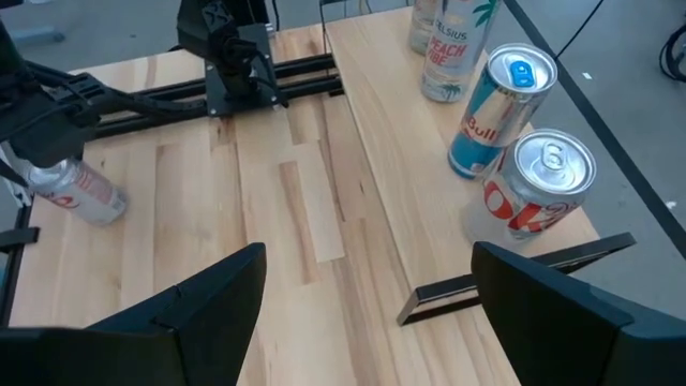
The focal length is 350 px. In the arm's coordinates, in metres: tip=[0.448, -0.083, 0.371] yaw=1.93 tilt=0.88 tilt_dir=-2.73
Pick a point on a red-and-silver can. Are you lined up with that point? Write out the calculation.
Red-and-silver can: pixel (541, 182)
Spot straight below the gripper: (363, 358)
Error right in the picture ~ 0.123 m
Error up in the picture ~ 0.088 m
Picture right, in the arm's axes = (cos(yaw), sin(yaw)) = (cos(1.93), sin(1.93)) = (-0.352, 0.936)
Picture up, in the arm's axes = (-sin(yaw), cos(yaw)) = (-0.936, -0.352)
Move = error right * picture right + error up * picture up = 0.123 * (-0.352, 0.936) + 0.088 * (-0.936, -0.352) = (-0.126, 0.084) m
Target = tip + move = (0.448, -0.083) + (-0.126, 0.084) = (0.322, 0.001) m
Distance to move = sqrt((-0.126)**2 + 0.084**2) = 0.151 m
Lined up (within 0.02 m)? 0.151 >= 0.02, so no
